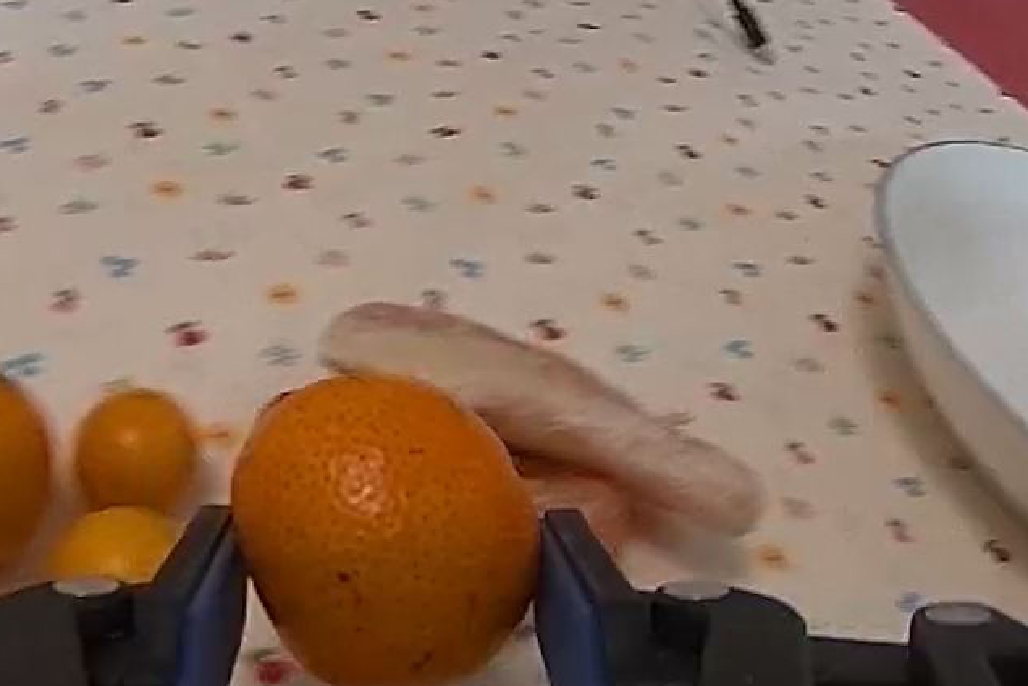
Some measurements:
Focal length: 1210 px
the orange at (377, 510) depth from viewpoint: 13.1 cm
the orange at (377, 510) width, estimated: 3.3 cm
